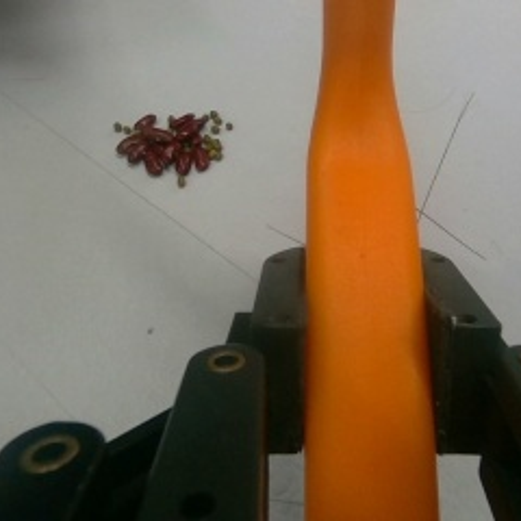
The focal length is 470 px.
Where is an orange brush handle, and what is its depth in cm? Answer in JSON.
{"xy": [372, 467], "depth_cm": 7.5}
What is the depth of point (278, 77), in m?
0.294
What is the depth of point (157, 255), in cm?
22.6
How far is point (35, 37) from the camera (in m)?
0.319
